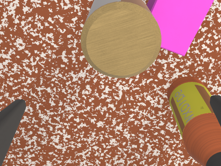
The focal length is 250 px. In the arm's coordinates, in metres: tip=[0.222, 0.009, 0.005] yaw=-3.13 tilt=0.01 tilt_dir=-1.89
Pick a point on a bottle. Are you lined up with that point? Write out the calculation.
Bottle: at (199, 124)
Spot straight below the gripper: (116, 53)
Error right in the image: about 0.076 m
Error up in the image: about -0.092 m
Image right, in the arm's axes = (cos(yaw), sin(yaw)) = (cos(-3.13), sin(-3.13)) = (-1.000, -0.012)
Image up, in the arm's axes = (-sin(yaw), cos(yaw)) = (0.012, -1.000)
Move = error right * image right + error up * image up = 0.076 * (-1.000, -0.012) + (-0.092) * (0.012, -1.000) = (-0.077, 0.091) m
New position = tip + move = (0.222, 0.009) + (-0.077, 0.091) = (0.145, 0.100) m
Distance to move = sqrt((-0.077)^2 + 0.091^2) = 0.119 m
Lined up (within 0.02 m)? 0.119 >= 0.02, so no
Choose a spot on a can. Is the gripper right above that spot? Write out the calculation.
Can: at (120, 32)
Spot straight below the gripper: (116, 53)
Error right in the image: about 0.002 m
Error up in the image: about 0.014 m
Image right, in the arm's axes = (cos(yaw), sin(yaw)) = (cos(-3.13), sin(-3.13)) = (-1.000, -0.012)
Image up, in the arm's axes = (-sin(yaw), cos(yaw)) = (0.012, -1.000)
Move = error right * image right + error up * image up = 0.002 * (-1.000, -0.012) + 0.014 * (0.012, -1.000) = (-0.002, -0.014) m
New position = tip + move = (0.222, 0.009) + (-0.002, -0.014) = (0.220, -0.005) m
Distance to move = sqrt((-0.002)^2 + (-0.014)^2) = 0.014 m
Lined up (within 0.02 m)? 0.014 < 0.02, so yes
